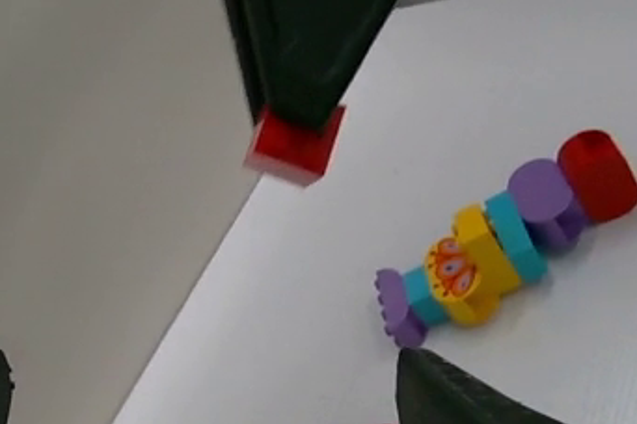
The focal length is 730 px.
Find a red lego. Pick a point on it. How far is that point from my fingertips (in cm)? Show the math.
Where the fingertips would meet: pixel (196, 365), depth ≈ 14.9 cm
Red lego: pixel (287, 153), depth ≈ 15.0 cm
Ahead = object depth - fingertip depth = 15.0 - 14.9 = 0.1 cm
Right of the fingertips ≈ 1.9 cm
Down from the fingertips ≈ -4.3 cm
Straight-line distance = √(ahead² + right² + down²) = √(0.1² + 1.9² + (-4.3)²) = 4.7 cm
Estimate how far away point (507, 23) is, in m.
0.730
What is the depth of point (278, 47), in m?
0.144
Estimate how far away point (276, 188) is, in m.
0.775
